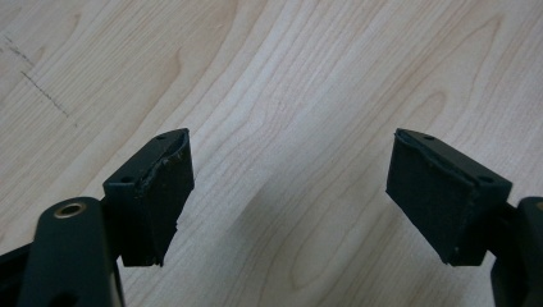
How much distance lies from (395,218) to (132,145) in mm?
131

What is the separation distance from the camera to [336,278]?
4.15 inches

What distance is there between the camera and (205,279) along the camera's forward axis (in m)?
0.115

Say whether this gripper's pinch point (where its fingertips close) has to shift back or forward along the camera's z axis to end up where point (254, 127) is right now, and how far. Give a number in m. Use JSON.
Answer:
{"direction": "forward", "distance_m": 0.024}

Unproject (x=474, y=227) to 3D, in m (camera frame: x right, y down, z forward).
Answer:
(0.049, 0.018, 0.066)

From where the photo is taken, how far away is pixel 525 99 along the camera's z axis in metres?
0.115

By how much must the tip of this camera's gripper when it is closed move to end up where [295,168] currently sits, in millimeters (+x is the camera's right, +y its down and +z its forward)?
(1, 4, 13)

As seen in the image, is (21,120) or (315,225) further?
(21,120)

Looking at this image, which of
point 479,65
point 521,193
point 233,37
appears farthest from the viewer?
point 233,37

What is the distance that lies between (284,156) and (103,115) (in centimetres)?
10.9

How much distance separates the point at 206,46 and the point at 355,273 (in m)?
0.139

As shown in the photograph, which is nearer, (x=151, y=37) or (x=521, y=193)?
(x=521, y=193)

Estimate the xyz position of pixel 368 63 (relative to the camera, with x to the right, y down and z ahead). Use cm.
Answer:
(4.7, -4.4, 13.5)

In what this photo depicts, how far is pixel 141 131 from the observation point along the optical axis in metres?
0.149

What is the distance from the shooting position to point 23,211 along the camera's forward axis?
145 millimetres

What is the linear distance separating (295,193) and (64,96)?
0.510ft

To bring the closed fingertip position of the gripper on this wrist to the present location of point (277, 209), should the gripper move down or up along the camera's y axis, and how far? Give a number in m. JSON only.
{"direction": "down", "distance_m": 0.022}

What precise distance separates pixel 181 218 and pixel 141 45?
0.114 meters

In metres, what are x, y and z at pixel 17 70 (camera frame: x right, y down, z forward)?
(-0.172, -0.056, 0.187)

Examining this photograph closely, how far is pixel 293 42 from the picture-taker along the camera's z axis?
0.149 m

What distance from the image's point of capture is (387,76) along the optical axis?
5.15 inches

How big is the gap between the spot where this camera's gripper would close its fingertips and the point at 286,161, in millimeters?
15

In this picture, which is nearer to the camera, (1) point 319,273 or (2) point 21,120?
(1) point 319,273

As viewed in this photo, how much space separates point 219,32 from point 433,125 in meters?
0.124

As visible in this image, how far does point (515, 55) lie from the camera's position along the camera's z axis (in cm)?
12.2

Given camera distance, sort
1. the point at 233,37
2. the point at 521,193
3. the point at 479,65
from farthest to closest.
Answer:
the point at 233,37 → the point at 479,65 → the point at 521,193

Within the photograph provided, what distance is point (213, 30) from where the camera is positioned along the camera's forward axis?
0.164 m
